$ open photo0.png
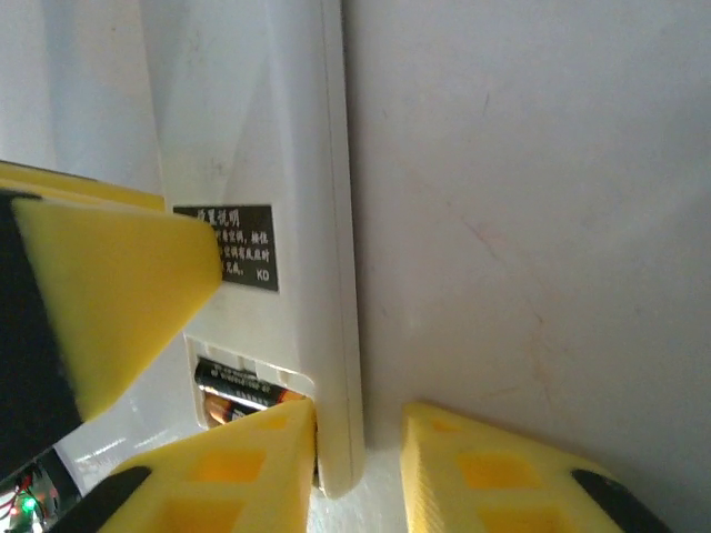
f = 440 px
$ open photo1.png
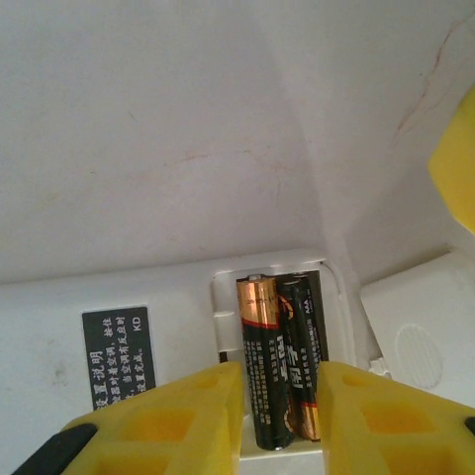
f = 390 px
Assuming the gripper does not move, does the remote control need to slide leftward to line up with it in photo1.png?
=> no
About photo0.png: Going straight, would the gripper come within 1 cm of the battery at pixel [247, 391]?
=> no
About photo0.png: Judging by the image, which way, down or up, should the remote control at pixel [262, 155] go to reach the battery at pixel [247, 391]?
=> down
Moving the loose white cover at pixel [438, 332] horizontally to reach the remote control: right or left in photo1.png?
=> left
